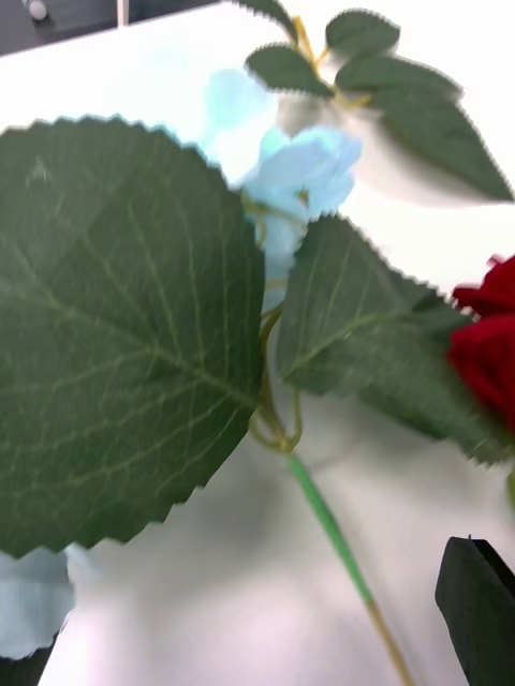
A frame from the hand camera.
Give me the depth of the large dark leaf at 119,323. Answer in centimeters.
approximately 8.4 centimeters
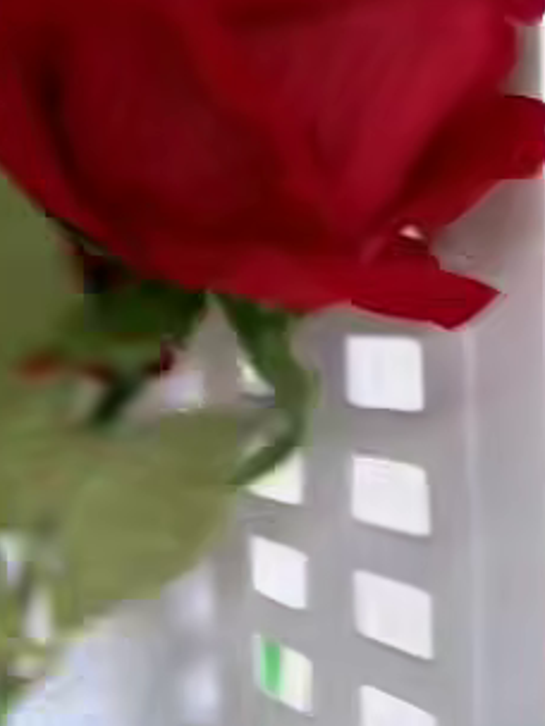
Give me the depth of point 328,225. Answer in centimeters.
approximately 11.7 centimeters
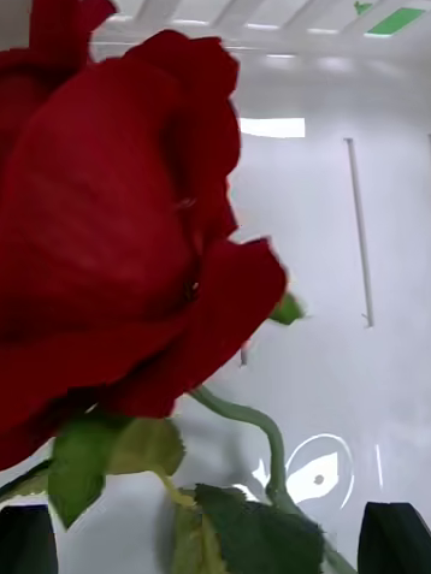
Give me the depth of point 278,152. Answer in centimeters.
approximately 17.3 centimeters
